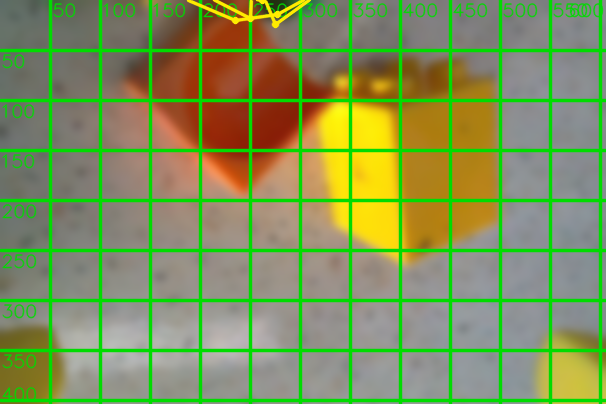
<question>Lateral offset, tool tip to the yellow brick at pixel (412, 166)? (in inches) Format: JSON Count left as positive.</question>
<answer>{"left_in": -1.0}</answer>
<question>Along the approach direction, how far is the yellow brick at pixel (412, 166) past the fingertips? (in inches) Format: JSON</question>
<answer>{"result_in": 1.3}</answer>
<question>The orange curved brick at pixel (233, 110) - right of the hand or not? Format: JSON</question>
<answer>{"result": false}</answer>
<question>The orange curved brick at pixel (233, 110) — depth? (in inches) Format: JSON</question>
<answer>{"result_in": 4.3}</answer>
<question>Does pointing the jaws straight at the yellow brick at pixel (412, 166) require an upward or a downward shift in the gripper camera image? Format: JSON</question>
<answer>{"result": "up"}</answer>
